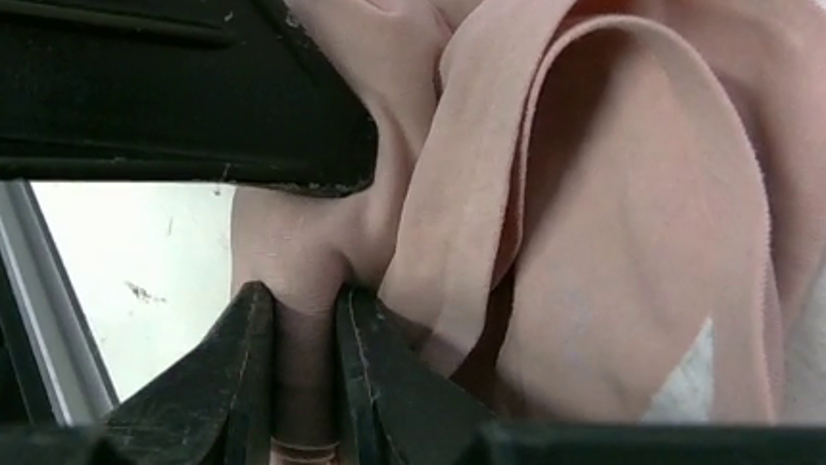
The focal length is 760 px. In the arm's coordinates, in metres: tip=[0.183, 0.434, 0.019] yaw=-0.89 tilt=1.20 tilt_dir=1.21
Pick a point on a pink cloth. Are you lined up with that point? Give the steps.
Pink cloth: pixel (625, 129)
Where the gripper would land if lowered vertically: (366, 287)
Offset right in the image ≈ 0.066 m
Offset up in the image ≈ 0.024 m
Image right, in the arm's axes = (cos(yaw), sin(yaw)) = (cos(-0.89), sin(-0.89)) = (0.629, -0.777)
Image up, in the arm's axes = (-sin(yaw), cos(yaw)) = (0.777, 0.629)
Move = offset right × image right + offset up × image up = 0.066 × (0.629, -0.777) + 0.024 × (0.777, 0.629) = (0.060, -0.036) m
Target = tip + move = (0.183, 0.434) + (0.060, -0.036) = (0.243, 0.398) m
Distance to move = √(0.060² + (-0.036)²) = 0.070 m
Lined up (within 0.02 m)? 0.070 ≥ 0.02, so no
